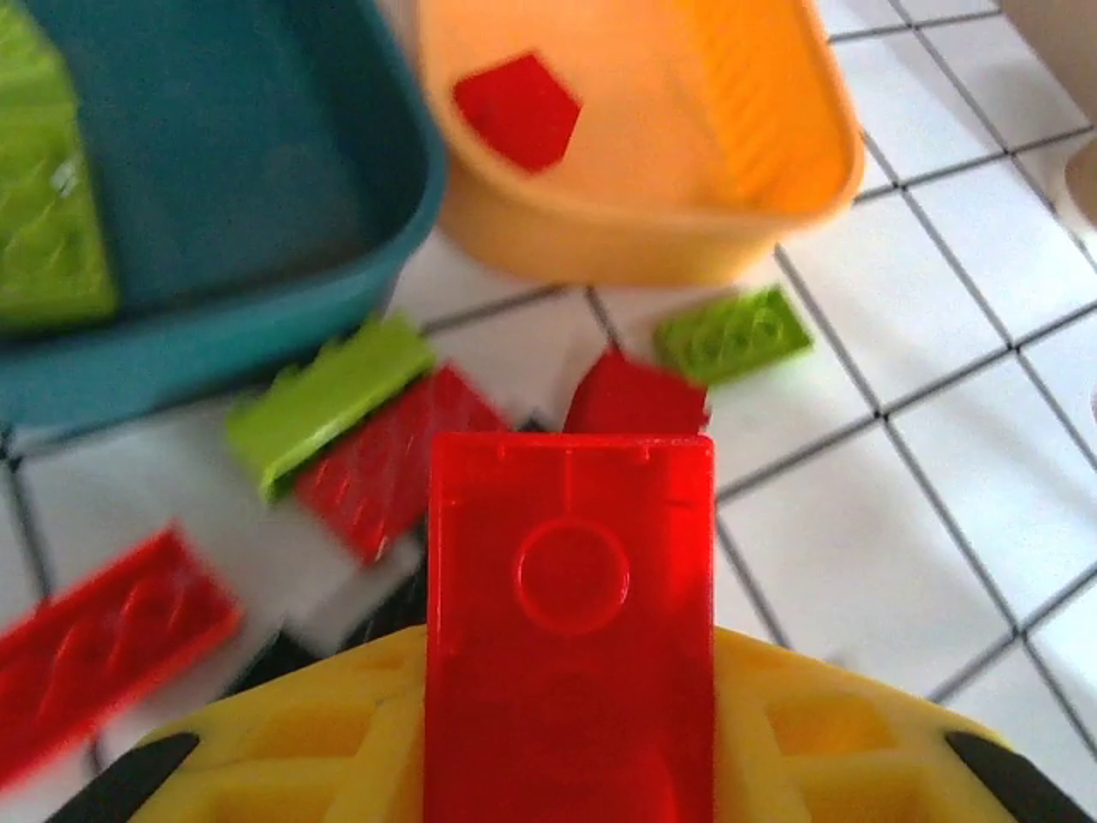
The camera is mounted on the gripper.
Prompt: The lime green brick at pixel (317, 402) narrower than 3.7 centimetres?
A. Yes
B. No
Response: A

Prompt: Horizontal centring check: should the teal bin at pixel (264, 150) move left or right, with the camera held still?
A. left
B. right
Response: B

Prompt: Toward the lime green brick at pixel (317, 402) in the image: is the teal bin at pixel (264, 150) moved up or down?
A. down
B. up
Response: A

